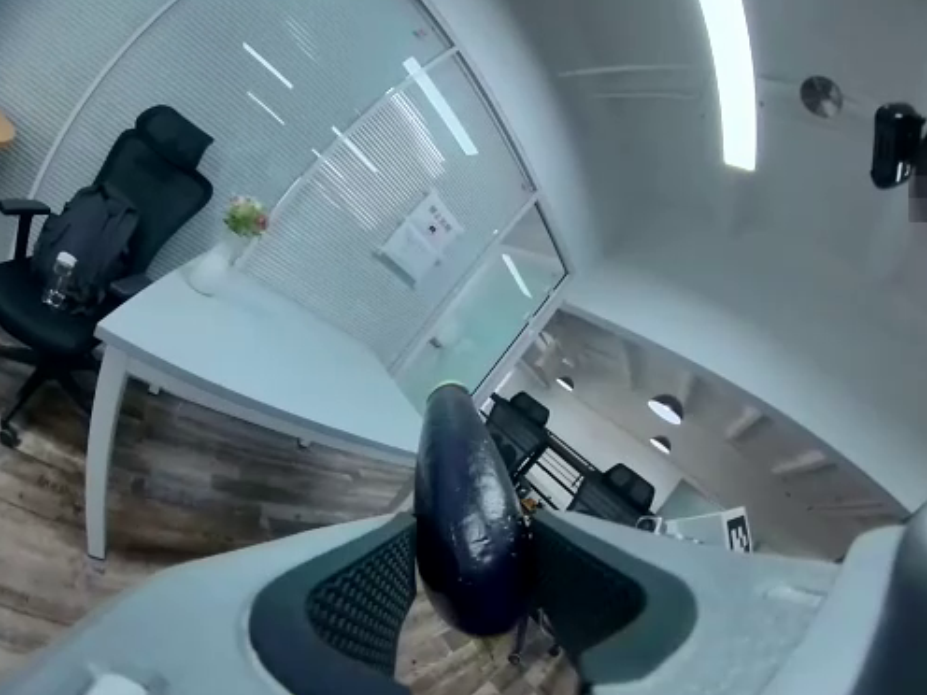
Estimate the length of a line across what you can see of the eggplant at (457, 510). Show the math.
Real size ≈ 4.0 cm
Edge pixels: (415, 513), (520, 506)
Size in pixels = √((520 − 415)² + (513 − 506)²) = 105 px
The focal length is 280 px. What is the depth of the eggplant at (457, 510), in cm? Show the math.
Depth = focal length × real size ÷ size in pixels = 280 × 4.0 ÷ 105 = 10.7 cm
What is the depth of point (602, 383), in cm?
568.3
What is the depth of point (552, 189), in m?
1.891
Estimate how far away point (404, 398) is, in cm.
123.4
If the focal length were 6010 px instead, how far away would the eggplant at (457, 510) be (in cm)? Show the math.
Depth = focal length × real size ÷ size in pixels = 6010 × 4.0 ÷ 105 = 229.0 cm
